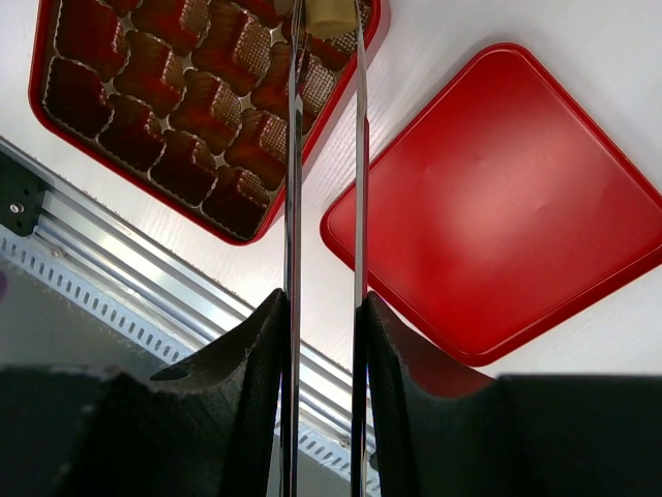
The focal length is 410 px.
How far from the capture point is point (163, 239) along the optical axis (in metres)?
0.367

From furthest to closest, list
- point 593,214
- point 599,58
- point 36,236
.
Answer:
1. point 36,236
2. point 593,214
3. point 599,58

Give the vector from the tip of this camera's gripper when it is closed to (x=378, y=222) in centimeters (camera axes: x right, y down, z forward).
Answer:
(3.7, -3.8, 16.0)

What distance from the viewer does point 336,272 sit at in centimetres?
33.9

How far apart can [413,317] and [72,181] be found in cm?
32.4

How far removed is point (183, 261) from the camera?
1.224 feet

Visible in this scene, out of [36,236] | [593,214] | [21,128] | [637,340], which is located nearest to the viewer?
[593,214]

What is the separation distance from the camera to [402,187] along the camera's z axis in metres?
0.293

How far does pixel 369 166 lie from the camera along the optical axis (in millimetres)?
289

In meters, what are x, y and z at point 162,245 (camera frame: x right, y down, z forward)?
(-0.156, -0.002, 0.372)

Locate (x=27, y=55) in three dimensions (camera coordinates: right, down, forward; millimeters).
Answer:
(-242, -153, 318)

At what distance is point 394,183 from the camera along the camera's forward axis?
293 mm

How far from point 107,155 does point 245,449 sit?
0.902 ft

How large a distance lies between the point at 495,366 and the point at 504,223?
0.130 meters

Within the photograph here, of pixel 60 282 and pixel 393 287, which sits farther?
pixel 60 282

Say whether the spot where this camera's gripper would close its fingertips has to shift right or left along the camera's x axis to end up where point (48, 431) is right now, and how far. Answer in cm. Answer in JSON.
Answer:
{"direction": "left", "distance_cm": 1.9}

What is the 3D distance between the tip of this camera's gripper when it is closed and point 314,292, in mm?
204

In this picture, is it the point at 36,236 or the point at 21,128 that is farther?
the point at 36,236

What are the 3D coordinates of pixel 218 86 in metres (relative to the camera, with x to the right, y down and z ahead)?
(-0.073, -0.104, 0.260)

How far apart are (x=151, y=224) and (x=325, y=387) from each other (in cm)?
22.6

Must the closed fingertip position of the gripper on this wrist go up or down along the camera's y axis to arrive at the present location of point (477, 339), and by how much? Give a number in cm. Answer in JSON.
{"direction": "down", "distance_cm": 5.7}

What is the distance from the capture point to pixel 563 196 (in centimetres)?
27.1

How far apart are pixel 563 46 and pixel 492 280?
0.161 metres

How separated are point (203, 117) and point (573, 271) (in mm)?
282

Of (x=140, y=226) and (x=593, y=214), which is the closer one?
(x=593, y=214)

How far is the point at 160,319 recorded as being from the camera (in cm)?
41.0

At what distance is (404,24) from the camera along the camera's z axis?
25.1 cm
